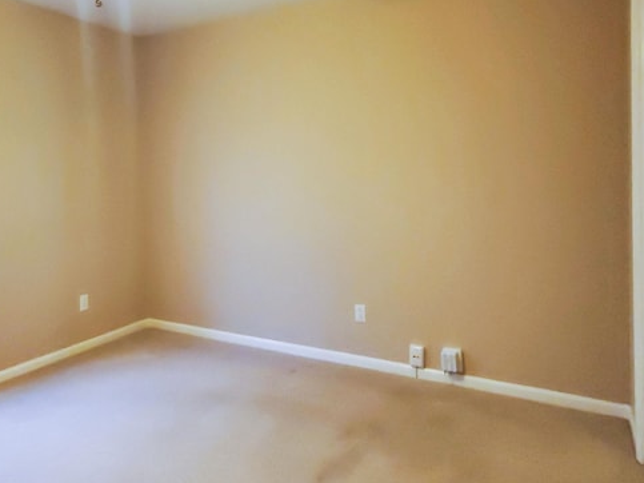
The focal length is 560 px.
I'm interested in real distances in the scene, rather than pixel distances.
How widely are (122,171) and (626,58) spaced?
3.43 meters

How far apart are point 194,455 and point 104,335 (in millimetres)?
2064

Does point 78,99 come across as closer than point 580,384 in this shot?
No

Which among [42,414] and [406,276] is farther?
[406,276]

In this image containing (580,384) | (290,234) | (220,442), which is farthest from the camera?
(290,234)

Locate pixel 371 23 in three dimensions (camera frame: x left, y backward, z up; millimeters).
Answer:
(-297, -3539, 1338)

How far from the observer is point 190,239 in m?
4.38

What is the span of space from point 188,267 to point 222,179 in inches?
30.5

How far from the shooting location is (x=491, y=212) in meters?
3.26

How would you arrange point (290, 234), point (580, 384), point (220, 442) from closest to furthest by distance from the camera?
1. point (220, 442)
2. point (580, 384)
3. point (290, 234)

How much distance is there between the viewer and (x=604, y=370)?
3032 millimetres

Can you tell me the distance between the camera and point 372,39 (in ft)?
11.6

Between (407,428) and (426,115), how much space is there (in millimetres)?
1803

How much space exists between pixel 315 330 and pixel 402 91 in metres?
1.68

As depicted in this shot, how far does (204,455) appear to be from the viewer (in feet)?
8.17

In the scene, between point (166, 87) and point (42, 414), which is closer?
point (42, 414)

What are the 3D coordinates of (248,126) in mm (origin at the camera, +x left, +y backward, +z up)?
(534, -4044, 830)

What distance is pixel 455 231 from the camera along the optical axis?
3.36 m

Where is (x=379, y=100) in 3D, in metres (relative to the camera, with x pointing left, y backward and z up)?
(-0.35, -3.54, 0.87)

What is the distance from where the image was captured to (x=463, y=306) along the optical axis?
3374 mm

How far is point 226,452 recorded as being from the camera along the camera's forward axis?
2.52 meters

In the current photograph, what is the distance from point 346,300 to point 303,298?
34 centimetres

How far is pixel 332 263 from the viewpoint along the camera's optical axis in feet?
12.4
